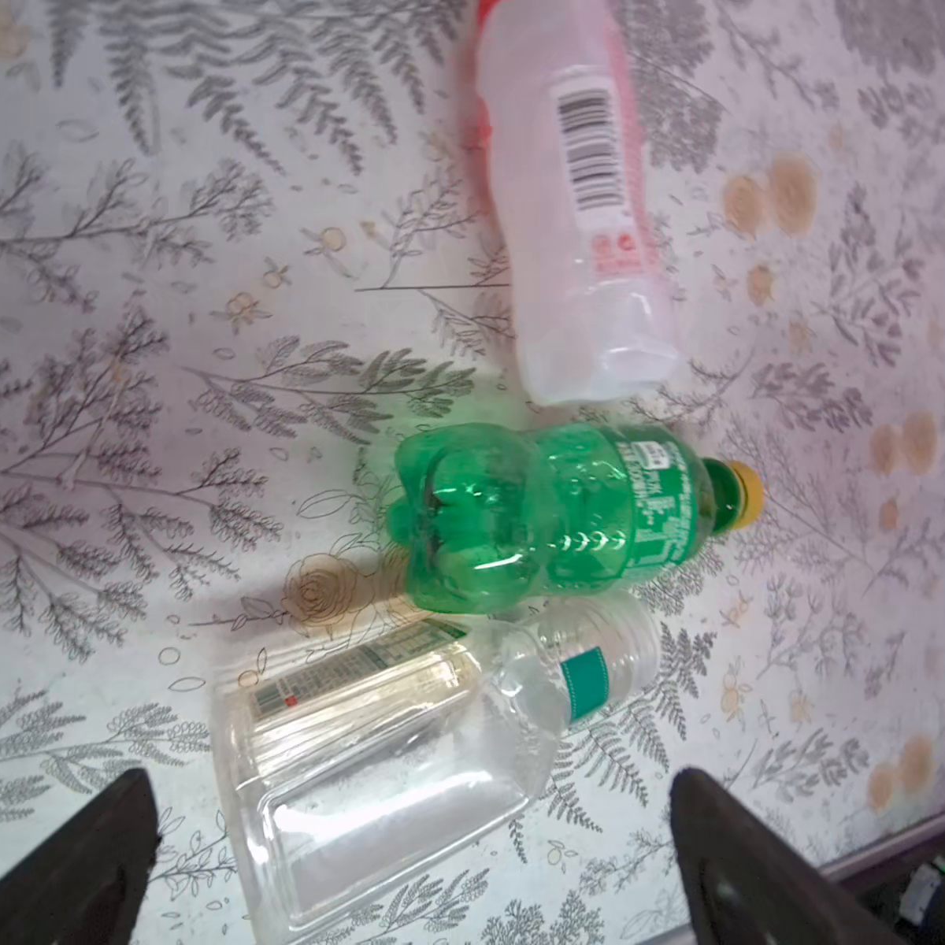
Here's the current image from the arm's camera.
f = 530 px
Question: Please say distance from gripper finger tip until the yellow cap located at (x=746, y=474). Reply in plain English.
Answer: Distance from the fingertips to the yellow cap located at (x=746, y=474): 204 millimetres.

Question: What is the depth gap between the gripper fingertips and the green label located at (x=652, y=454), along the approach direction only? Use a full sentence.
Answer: Only counting the approach direction, the green label located at (x=652, y=454) is forward of the fingertip plane by 109 millimetres.

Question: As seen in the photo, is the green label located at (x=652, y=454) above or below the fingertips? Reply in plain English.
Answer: In the photo, the green label located at (x=652, y=454) is above the fingertips.

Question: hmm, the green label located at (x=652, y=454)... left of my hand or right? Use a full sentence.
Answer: To reach the green label located at (x=652, y=454), the hand has to go right.

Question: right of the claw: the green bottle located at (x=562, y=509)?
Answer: Yep

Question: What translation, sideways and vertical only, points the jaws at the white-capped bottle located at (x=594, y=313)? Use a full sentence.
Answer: To aim the arm at the white-capped bottle located at (x=594, y=313), jog it 59 millimetres right and 61 millimetres up.

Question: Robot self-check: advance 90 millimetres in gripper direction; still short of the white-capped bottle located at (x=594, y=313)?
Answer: Yep

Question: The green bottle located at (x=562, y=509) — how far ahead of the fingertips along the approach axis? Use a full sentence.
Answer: The remaining forward travel before the fingers are even with the green bottle located at (x=562, y=509) is 91 millimetres.

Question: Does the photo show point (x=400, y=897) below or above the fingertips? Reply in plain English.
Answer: Point (x=400, y=897) appears below the fingertips in the photo.

